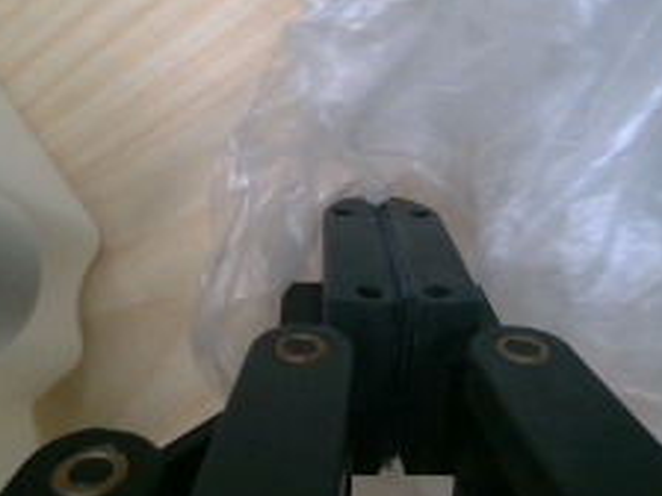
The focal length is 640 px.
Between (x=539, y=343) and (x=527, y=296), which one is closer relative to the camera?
(x=539, y=343)

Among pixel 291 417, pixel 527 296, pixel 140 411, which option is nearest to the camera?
pixel 291 417

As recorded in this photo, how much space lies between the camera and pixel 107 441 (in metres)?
0.063

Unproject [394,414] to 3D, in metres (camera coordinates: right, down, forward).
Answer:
(0.008, 0.022, 0.085)

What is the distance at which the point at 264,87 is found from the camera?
121mm

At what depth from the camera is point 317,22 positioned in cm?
11.2

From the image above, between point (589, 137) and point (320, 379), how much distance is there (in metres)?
0.060

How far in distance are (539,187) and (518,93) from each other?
0.052 feet

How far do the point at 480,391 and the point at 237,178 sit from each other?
61 mm

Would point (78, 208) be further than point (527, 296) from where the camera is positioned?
Yes

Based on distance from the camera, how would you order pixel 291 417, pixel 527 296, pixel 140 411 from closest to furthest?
pixel 291 417 → pixel 527 296 → pixel 140 411

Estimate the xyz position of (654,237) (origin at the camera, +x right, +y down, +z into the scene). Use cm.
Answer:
(4.8, -0.2, 9.5)

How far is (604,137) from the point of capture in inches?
3.88

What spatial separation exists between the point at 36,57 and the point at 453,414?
11.0cm

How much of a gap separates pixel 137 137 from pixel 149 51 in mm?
18

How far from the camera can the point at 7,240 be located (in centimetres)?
6.3

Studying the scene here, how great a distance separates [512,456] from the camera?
63 mm

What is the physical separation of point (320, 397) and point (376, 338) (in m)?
0.017

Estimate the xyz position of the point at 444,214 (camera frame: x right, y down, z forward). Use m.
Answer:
(0.018, -0.005, 0.103)

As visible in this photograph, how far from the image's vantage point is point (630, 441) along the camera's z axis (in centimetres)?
5.9

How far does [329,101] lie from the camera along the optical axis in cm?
10.8

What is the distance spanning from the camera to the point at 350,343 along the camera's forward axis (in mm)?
74

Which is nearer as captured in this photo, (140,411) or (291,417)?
(291,417)
